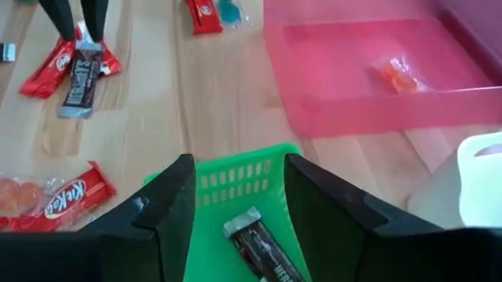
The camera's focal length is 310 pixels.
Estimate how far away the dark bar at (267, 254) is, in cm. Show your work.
Physical span ≈ 2.7 cm
Endpoints: (249, 267), (280, 246)
Span in the image = sqrt((280 - 249)^2 + (267 - 246)^2) = 37 px
Distance = focal length * physical span / span in the image = 310 * 2.7 / 37 = 22.6 cm
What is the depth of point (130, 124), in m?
0.300
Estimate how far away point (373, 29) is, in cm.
38.9
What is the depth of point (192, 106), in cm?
31.3
